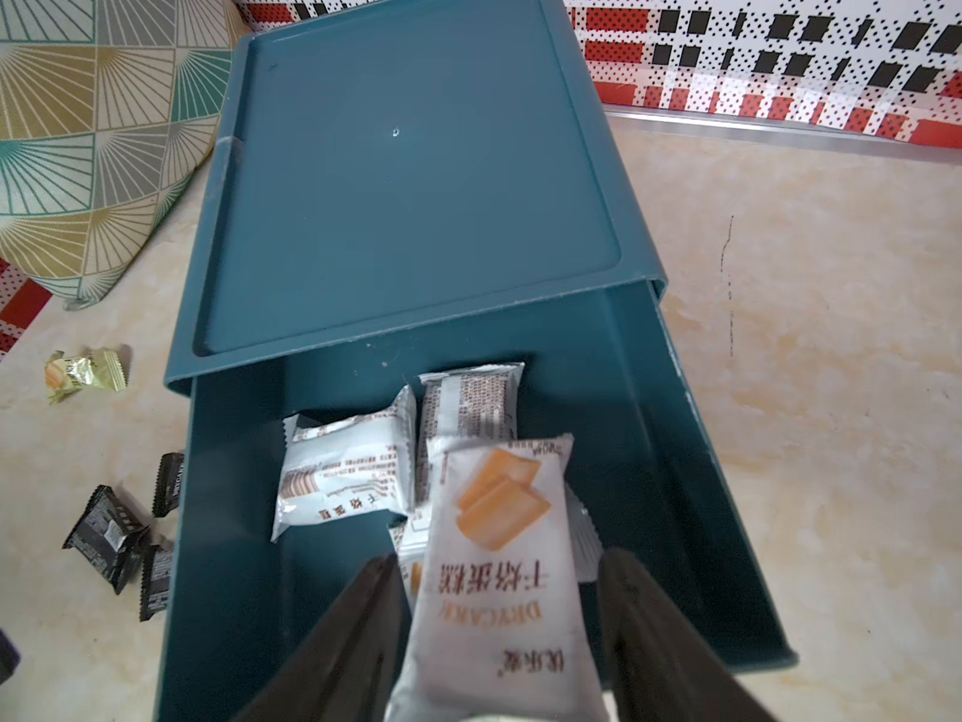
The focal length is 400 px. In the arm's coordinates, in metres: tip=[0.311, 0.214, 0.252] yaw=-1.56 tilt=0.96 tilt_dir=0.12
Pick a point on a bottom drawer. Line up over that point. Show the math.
Bottom drawer: pixel (604, 384)
Going straight down, the gripper lands at: (504, 586)
Error right in the picture ≈ 0.042 m
Error up in the picture ≈ 0.083 m
Picture right, in the arm's axes = (cos(yaw), sin(yaw)) = (cos(-1.56), sin(-1.56)) = (0.011, -1.000)
Picture up, in the arm's axes = (-sin(yaw), cos(yaw)) = (1.000, 0.011)
Move = error right × picture right + error up × picture up = 0.042 × (0.011, -1.000) + 0.083 × (1.000, 0.011) = (0.083, -0.041) m
Target = tip + move = (0.311, 0.214) + (0.083, -0.041) = (0.394, 0.173) m
Distance to move = √(0.083² + (-0.041)²) = 0.093 m
Lined up to begin with (within 0.02 m)? 0.093 ≥ 0.02, so no
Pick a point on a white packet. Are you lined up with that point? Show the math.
White packet: pixel (347, 467)
Going straight down, the gripper lands at: (504, 586)
Error right in the picture ≈ -0.071 m
Error up in the picture ≈ 0.041 m
Picture right, in the arm's axes = (cos(yaw), sin(yaw)) = (cos(-1.56), sin(-1.56)) = (0.011, -1.000)
Picture up, in the arm's axes = (-sin(yaw), cos(yaw)) = (1.000, 0.011)
Move = error right × picture right + error up × picture up = -0.071 × (0.011, -1.000) + 0.041 × (1.000, 0.011) = (0.040, 0.071) m
Target = tip + move = (0.311, 0.214) + (0.040, 0.071) = (0.351, 0.285) m
Distance to move = √(0.040² + 0.071²) = 0.081 m
Lined up (within 0.02 m)? 0.081 ≥ 0.02, so no
